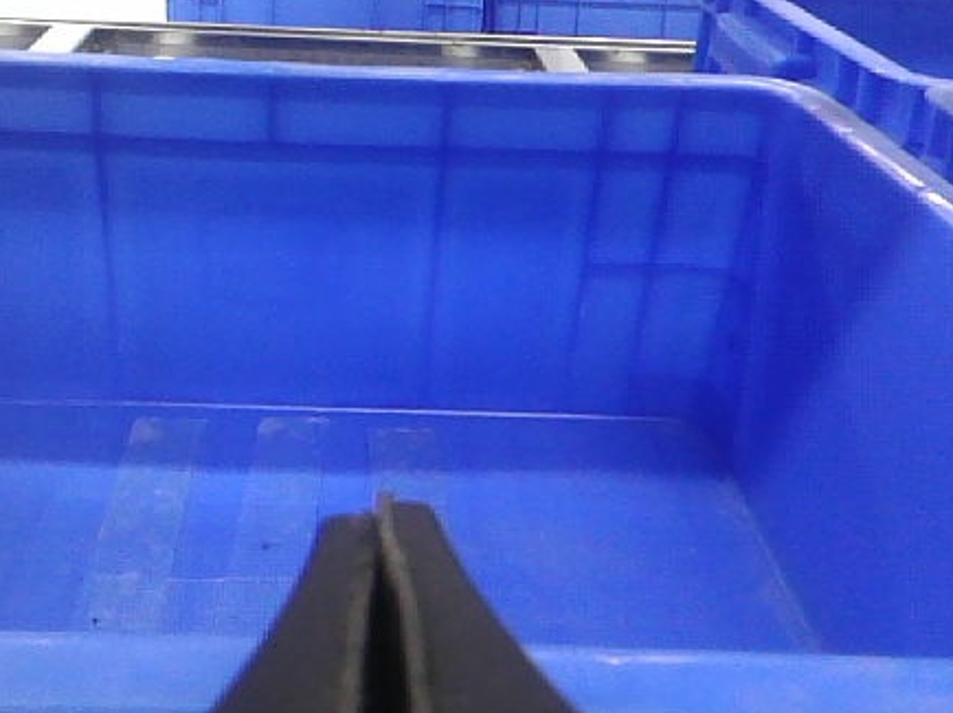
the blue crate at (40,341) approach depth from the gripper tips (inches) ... 12.1
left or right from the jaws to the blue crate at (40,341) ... left
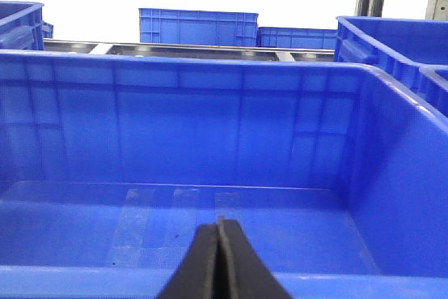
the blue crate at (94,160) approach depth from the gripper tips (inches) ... 12.2
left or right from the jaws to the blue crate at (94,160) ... left
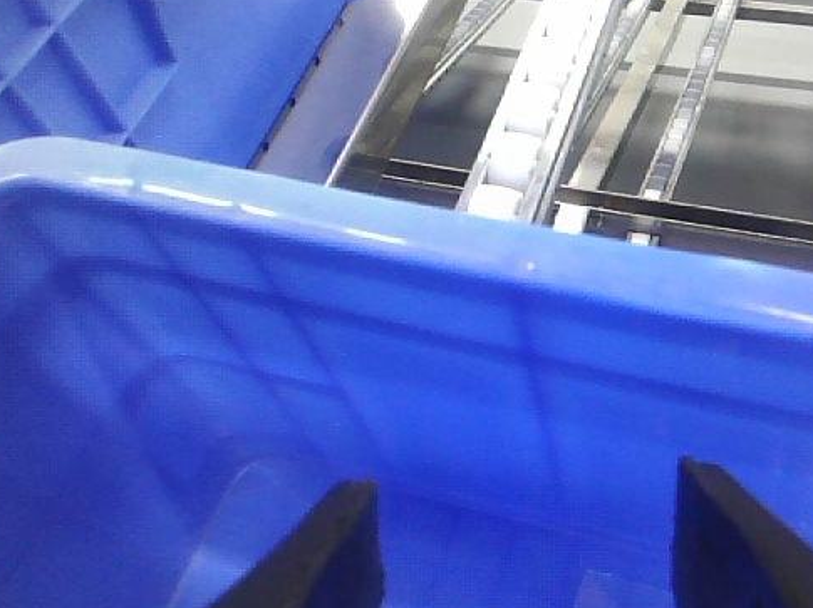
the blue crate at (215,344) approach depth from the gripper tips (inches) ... 4.6
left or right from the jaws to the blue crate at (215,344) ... left
